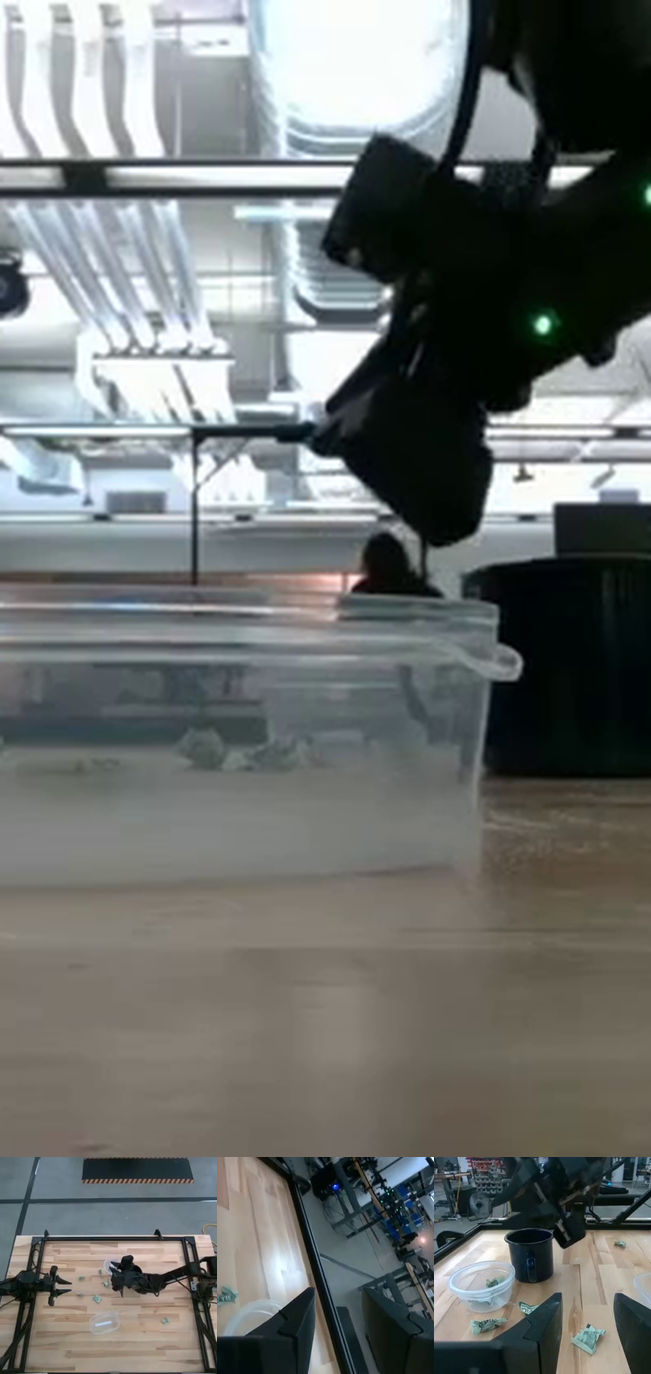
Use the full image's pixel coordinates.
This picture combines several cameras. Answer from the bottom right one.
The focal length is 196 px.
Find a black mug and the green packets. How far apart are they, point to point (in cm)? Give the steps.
Black mug: at (530, 1254), depth ≈ 38.9 cm
Green packets: at (587, 1338), depth ≈ 28.0 cm
Difference in the image plane ≈ 16.6 cm
Depth difference = 38.9 - 28.0 = 10.9 cm
Total distance = √(difference in the image plane² + depth difference²) = √(16.6² + 10.9²) = 19.9 cm
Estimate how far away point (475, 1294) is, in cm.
31.1
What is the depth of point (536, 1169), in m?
0.27
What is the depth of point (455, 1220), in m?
3.31
